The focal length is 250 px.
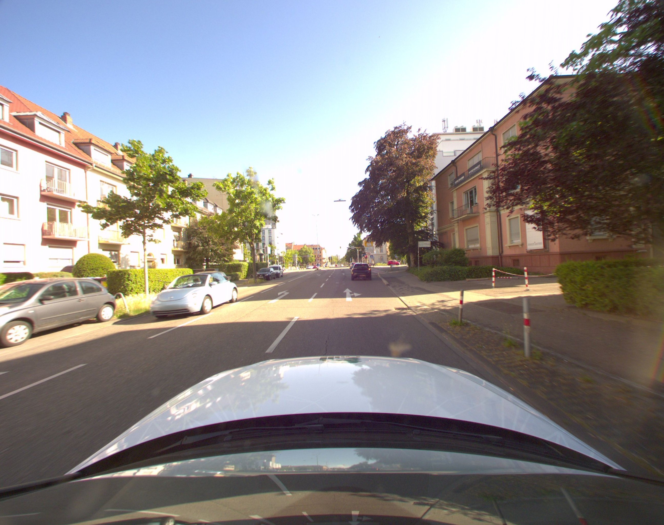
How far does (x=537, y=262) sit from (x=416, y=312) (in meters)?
13.7

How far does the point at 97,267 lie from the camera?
60.0 ft

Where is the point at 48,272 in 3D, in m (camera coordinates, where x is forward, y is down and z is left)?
(17.23, 0.80, 19.96)

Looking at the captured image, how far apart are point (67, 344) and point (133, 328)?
1.41 meters

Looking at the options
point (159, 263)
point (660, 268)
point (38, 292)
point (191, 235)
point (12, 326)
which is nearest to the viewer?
point (660, 268)

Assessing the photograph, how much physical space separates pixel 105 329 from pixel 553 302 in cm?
1329

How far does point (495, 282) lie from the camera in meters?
13.4

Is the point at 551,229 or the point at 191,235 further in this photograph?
the point at 191,235

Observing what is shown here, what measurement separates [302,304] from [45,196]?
69.2 feet

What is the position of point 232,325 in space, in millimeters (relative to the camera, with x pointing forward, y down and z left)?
(6481, 1653, 2706)

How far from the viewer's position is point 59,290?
7.37 m

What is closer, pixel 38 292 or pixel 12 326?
pixel 12 326

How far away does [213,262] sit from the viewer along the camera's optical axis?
36.5 meters

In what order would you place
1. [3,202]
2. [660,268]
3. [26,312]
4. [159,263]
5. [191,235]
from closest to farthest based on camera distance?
[660,268]
[26,312]
[3,202]
[159,263]
[191,235]

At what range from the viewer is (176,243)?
3075 cm

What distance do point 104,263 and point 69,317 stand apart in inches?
606

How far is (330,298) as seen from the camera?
11.3 metres

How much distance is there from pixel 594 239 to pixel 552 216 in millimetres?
12655

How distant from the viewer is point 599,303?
18.3 feet

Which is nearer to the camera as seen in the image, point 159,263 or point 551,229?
point 551,229

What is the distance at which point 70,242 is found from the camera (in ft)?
61.7

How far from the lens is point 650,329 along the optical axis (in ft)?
14.6

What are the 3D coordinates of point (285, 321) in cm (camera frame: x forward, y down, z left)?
(688, 164, 142)
